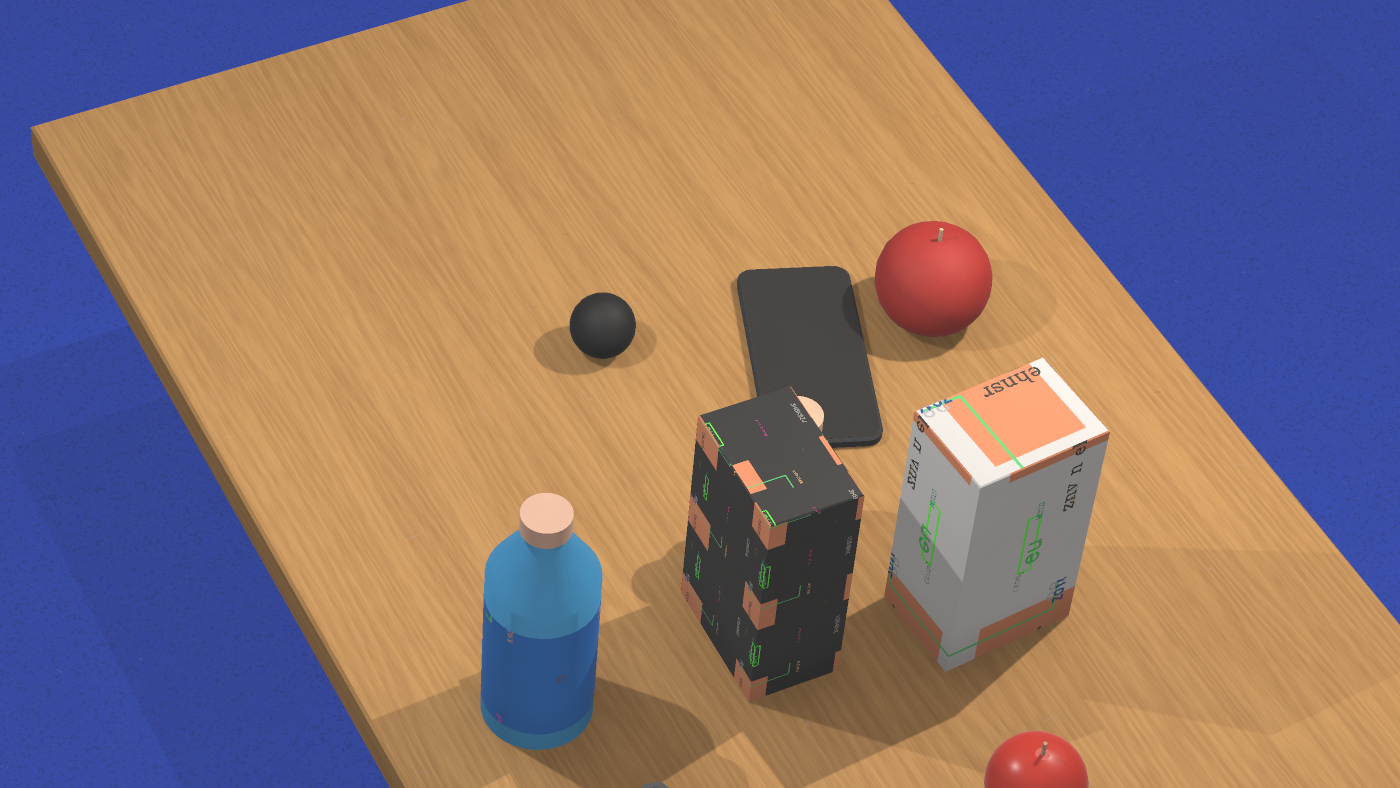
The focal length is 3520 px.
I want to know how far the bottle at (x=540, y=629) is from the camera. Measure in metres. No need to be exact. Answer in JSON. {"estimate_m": 2.0}
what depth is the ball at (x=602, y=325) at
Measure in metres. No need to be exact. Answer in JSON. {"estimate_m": 2.2}
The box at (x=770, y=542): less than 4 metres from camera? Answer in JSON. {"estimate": true}
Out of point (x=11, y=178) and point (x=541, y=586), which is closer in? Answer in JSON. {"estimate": "point (x=541, y=586)"}
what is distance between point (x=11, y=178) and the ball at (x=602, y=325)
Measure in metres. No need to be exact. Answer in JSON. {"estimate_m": 1.5}
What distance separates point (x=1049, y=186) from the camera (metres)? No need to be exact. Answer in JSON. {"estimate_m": 3.7}
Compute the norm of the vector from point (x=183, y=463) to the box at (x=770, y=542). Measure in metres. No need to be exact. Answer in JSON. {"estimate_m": 1.5}
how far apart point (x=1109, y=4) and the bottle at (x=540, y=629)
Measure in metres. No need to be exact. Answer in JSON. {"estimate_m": 2.1}
